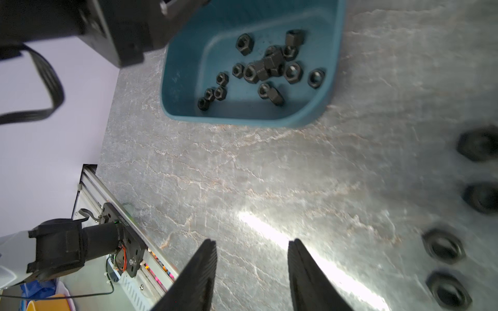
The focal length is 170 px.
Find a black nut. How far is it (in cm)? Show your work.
Position in the image: (443, 245)
Endpoints: (437, 259), (449, 232)
Apparent size = √((449 − 437)² + (259 − 232)²) = 30 px
Real size ≈ 2.2 cm
Distance from the camera = focal length × real size ÷ apparent size = 170 × 2.2 ÷ 30 = 12.5 cm
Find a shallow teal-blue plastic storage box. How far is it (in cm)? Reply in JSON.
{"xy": [203, 53], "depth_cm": 29.2}
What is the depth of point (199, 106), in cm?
29.0
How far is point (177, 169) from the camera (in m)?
0.322
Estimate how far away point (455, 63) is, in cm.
14.8
